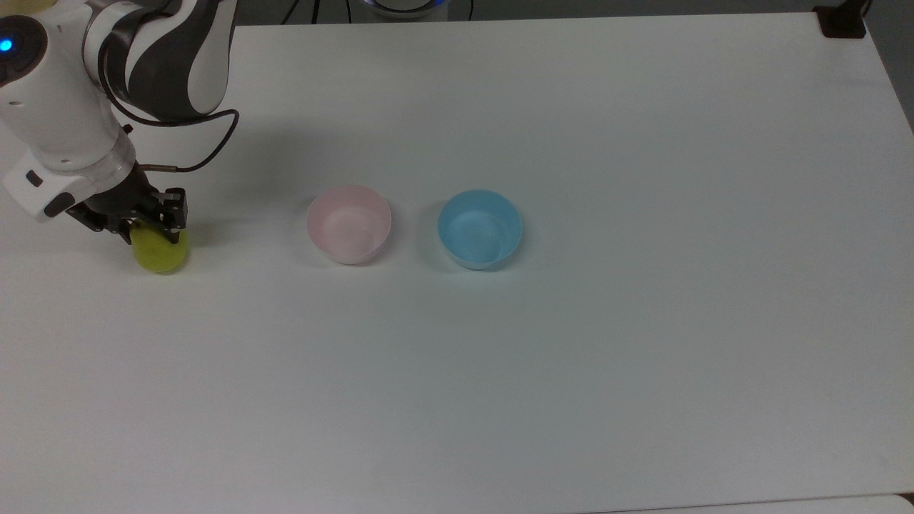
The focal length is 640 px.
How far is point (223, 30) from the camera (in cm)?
63.2
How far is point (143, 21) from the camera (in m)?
0.60
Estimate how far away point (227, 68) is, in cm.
65.1
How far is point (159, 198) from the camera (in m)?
0.77
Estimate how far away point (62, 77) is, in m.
0.57
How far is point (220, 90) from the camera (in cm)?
64.2
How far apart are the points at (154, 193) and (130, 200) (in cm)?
4.6
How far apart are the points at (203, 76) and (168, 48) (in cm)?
3.8
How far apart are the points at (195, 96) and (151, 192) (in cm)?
20.2
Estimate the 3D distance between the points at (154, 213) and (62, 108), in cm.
24.4
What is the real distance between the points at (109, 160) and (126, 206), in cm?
8.6
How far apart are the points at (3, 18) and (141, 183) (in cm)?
22.2
